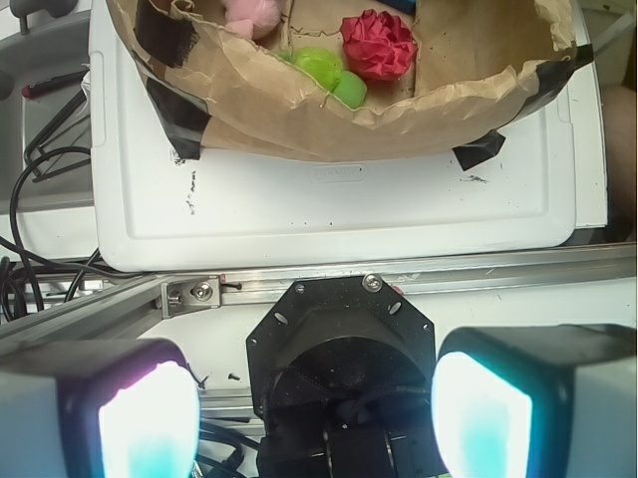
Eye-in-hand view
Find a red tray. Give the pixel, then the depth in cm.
The camera can't see the red tray from here.
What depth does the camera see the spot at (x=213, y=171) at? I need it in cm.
29.5 cm
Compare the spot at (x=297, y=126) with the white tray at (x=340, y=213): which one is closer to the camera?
The spot at (x=297, y=126)
